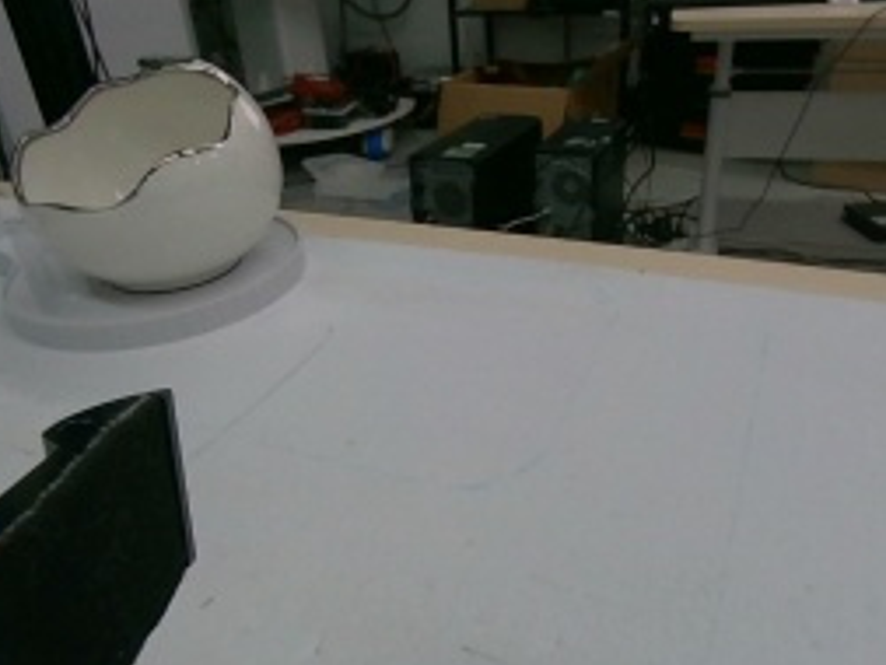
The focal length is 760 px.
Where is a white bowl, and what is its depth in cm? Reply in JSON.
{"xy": [124, 222], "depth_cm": 35.7}
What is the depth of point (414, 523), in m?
0.264
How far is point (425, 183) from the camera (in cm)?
167.0
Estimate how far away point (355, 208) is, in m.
2.471
